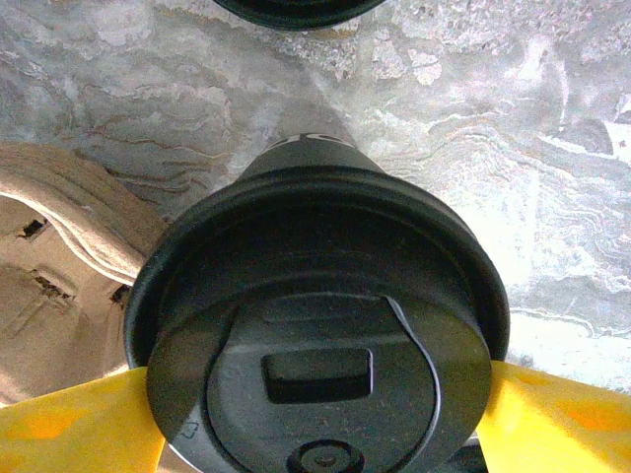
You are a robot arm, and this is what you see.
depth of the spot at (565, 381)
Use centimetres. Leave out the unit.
7.7

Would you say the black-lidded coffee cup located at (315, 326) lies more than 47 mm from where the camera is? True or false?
True

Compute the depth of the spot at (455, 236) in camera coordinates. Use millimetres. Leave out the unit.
81

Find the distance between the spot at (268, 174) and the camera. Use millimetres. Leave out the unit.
78

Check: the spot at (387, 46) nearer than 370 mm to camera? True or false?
True

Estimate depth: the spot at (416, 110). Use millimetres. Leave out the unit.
172

